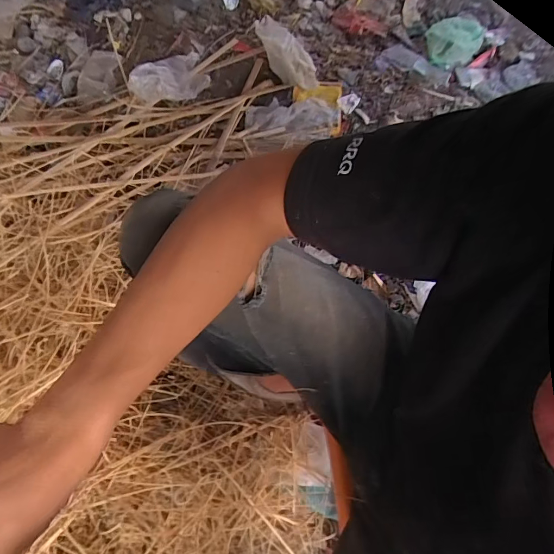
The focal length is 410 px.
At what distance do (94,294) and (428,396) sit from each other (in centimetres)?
69.1

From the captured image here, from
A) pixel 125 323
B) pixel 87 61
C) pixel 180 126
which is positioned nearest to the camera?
pixel 125 323

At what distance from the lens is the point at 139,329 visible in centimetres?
31.5

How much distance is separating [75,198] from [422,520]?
907mm

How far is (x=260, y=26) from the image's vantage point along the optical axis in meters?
1.05

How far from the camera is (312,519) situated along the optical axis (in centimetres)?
74.0

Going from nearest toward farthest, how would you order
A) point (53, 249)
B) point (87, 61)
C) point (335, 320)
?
1. point (335, 320)
2. point (53, 249)
3. point (87, 61)

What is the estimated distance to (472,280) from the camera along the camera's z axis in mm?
305

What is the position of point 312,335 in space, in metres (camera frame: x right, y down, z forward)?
(0.040, 0.065, 0.464)

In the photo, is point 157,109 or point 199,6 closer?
point 157,109

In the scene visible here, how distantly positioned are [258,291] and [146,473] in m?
0.50

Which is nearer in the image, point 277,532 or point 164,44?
point 277,532

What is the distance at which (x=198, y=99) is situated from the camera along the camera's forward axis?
106.9 cm

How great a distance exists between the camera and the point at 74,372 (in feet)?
0.99

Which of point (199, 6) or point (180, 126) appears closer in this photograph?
point (180, 126)

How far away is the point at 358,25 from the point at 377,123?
0.34m

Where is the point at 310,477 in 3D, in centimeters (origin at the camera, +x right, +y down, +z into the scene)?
(6.1, 36.7, 76.1)

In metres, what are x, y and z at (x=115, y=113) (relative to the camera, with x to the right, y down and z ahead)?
(-0.405, -0.411, 1.041)

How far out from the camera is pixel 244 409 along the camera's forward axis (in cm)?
82.5

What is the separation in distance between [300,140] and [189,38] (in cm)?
42.7

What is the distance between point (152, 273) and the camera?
33.1 cm

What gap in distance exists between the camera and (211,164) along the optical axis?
3.361 feet

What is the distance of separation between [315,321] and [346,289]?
59 mm
